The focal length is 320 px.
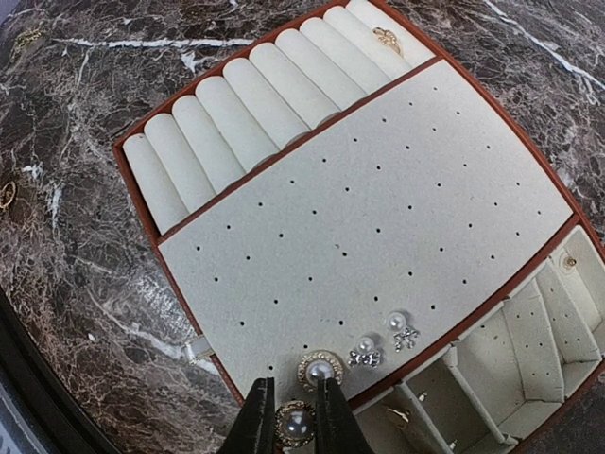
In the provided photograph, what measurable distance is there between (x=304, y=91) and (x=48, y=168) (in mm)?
180

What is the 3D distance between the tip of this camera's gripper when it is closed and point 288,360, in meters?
0.013

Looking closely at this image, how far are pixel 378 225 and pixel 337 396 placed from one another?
0.197 ft

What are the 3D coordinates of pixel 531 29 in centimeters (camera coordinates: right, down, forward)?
(15.3, -12.7, 14.2)

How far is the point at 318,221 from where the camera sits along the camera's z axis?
114 millimetres

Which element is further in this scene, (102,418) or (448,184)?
(102,418)

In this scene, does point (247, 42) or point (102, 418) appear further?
point (247, 42)

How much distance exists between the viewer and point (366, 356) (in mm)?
98

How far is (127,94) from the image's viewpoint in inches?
6.94

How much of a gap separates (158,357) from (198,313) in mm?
48

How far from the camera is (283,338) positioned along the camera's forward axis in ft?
0.350

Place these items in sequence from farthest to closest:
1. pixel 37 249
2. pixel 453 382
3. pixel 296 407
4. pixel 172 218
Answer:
pixel 37 249 > pixel 172 218 > pixel 453 382 > pixel 296 407

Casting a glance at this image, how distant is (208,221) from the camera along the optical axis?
12.1 centimetres

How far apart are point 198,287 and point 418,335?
3.13 inches

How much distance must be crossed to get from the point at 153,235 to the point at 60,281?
0.089m

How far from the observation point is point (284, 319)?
10.8 centimetres

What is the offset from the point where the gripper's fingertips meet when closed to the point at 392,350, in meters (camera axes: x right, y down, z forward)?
(0.033, -0.011, 0.006)

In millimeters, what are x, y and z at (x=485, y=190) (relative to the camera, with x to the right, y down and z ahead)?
(72, -14, 106)

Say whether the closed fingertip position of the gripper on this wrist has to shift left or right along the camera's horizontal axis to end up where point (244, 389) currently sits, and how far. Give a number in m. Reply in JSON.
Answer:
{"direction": "left", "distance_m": 0.018}

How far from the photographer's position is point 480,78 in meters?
0.140

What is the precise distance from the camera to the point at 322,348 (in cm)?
10.4

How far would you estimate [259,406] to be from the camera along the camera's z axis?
0.070 metres

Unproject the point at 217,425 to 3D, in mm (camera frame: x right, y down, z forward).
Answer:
(-34, 89, 125)

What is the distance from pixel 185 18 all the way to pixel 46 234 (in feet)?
0.562

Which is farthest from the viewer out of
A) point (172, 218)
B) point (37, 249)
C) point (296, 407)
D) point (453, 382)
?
point (37, 249)

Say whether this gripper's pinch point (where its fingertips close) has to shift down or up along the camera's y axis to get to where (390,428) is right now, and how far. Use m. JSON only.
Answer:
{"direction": "down", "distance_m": 0.019}
